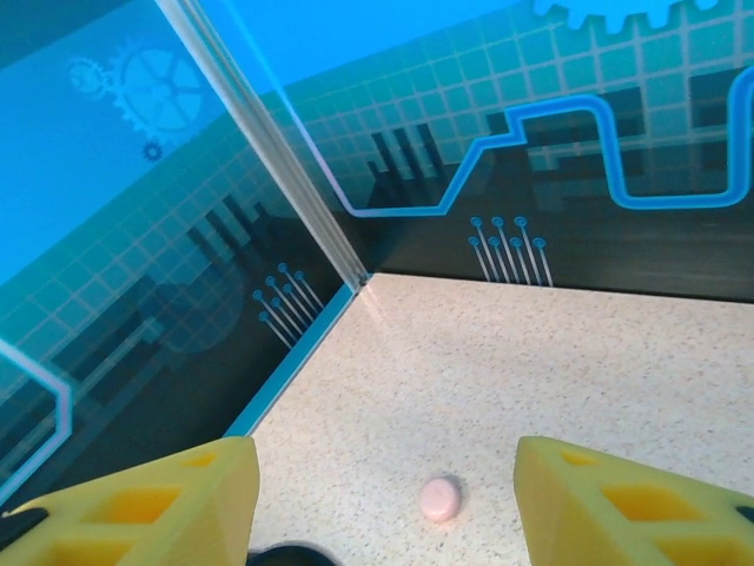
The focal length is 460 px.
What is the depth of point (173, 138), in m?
0.722
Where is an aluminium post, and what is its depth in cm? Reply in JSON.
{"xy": [276, 165], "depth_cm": 84.5}
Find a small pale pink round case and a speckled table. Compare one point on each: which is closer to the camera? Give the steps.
Small pale pink round case: at (438, 499), depth ≈ 52.8 cm
Speckled table: at (530, 377), depth ≈ 61.4 cm
Depths: 52.8 < 61.4
Closer: small pale pink round case
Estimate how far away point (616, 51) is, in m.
0.448
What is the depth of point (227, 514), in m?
0.078
